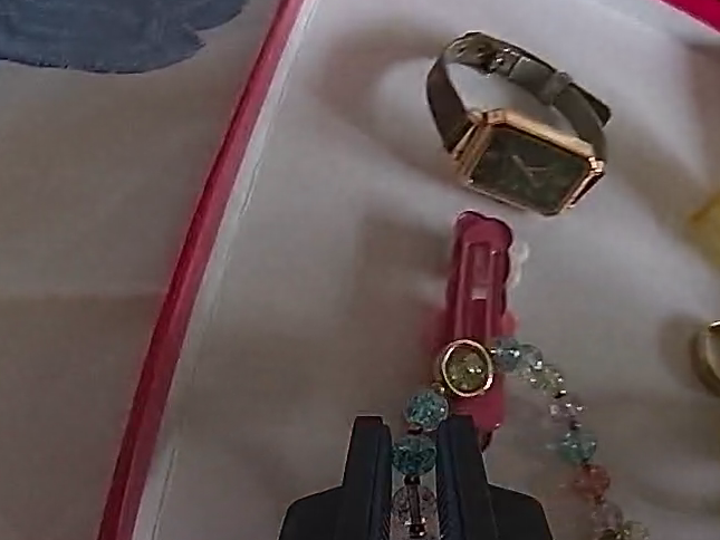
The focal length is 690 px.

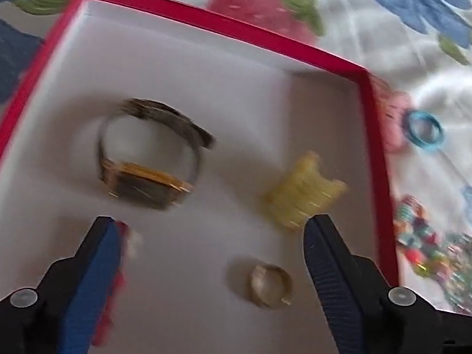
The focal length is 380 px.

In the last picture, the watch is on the left.
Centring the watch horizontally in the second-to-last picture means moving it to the left.
